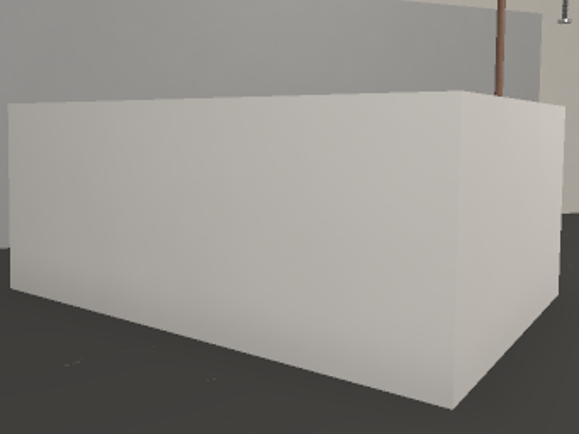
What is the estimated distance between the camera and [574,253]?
819 mm

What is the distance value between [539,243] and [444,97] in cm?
23.4

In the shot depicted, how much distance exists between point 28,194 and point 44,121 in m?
0.069

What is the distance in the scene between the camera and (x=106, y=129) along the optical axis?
0.479 metres

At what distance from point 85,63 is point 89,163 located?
0.595m

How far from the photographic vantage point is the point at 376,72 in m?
1.295

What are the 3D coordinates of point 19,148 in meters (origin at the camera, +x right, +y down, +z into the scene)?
(-0.240, -0.061, 0.539)

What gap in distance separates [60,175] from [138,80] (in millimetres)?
591

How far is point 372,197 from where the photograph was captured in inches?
14.63

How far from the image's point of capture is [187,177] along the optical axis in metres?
0.441

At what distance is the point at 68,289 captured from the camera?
1.713 ft

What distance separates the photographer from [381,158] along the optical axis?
0.366 m

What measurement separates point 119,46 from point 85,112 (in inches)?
23.74

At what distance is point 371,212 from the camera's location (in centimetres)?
37.3

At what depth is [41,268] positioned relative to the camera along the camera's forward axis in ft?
1.769

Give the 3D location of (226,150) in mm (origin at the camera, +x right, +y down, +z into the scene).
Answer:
(-42, -45, 421)

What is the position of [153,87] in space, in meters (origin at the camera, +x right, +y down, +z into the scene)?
(-0.237, -0.228, 1.079)
